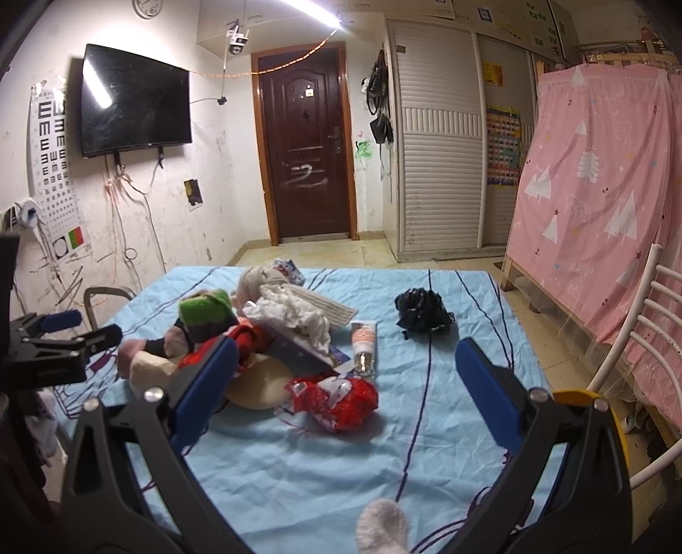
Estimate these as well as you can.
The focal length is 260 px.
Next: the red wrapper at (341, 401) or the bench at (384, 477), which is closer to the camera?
the bench
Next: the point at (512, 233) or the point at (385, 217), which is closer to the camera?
the point at (512, 233)
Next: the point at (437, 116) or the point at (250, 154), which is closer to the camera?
the point at (437, 116)
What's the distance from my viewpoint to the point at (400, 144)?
1.74m
